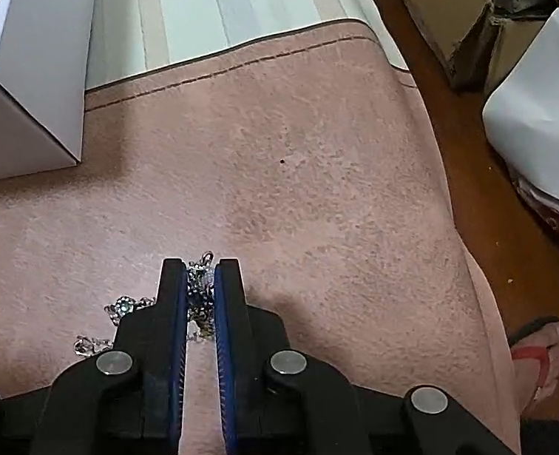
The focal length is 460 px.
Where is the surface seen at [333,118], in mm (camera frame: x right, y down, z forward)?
(22, -44, 181)

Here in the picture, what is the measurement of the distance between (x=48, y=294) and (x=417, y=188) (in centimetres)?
15.1

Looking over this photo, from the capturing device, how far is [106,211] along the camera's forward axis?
176mm

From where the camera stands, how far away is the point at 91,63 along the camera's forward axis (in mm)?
199

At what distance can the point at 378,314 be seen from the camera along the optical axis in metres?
0.16

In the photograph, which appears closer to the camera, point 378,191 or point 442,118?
point 378,191

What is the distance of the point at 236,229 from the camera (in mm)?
170

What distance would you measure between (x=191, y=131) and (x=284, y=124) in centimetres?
3.9

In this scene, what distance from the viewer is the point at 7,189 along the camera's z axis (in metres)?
0.18

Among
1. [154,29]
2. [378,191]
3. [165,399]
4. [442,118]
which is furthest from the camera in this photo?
[442,118]

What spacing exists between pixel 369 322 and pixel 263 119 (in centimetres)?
9.0

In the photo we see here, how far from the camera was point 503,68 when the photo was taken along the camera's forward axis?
1.735 feet

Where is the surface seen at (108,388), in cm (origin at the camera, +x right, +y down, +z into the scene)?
(-2.6, 2.6, 6.6)

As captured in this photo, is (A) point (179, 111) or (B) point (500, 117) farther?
(B) point (500, 117)

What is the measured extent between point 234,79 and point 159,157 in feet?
0.15

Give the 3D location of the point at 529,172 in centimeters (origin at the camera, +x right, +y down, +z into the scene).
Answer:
(32.3, -5.6, 51.9)

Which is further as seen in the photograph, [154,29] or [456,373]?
[154,29]

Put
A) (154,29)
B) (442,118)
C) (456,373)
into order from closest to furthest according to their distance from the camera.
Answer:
(456,373), (154,29), (442,118)

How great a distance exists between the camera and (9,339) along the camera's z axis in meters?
0.16

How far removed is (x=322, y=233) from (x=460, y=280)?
5.6 cm

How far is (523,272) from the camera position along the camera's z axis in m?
0.58

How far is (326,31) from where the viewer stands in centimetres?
19.2

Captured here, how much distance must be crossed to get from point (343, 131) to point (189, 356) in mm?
104
